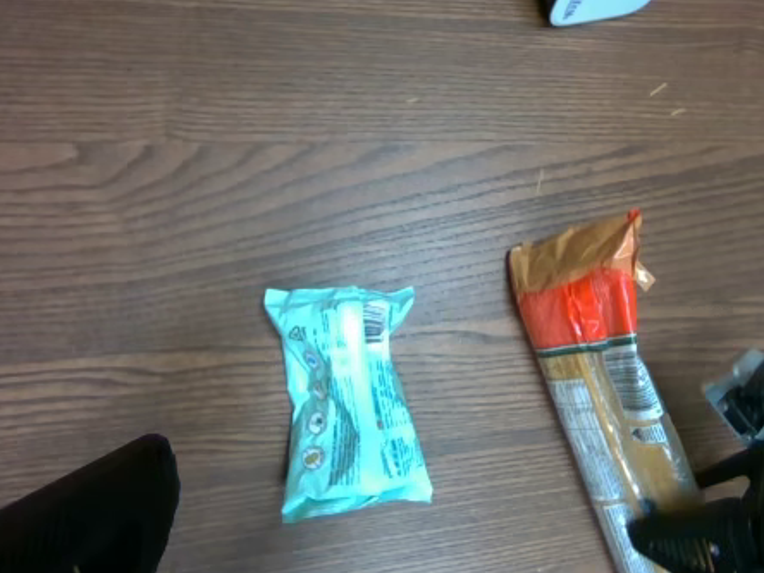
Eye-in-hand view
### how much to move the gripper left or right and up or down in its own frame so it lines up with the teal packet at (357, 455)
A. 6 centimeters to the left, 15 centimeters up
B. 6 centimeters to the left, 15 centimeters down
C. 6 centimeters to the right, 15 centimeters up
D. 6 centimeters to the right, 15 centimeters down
B

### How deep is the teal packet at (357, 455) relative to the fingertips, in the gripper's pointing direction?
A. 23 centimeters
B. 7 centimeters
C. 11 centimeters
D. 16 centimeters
D

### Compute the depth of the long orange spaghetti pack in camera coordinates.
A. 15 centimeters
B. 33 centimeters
B

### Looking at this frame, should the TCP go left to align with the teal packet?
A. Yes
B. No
A

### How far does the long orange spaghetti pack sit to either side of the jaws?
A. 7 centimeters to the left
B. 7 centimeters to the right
B

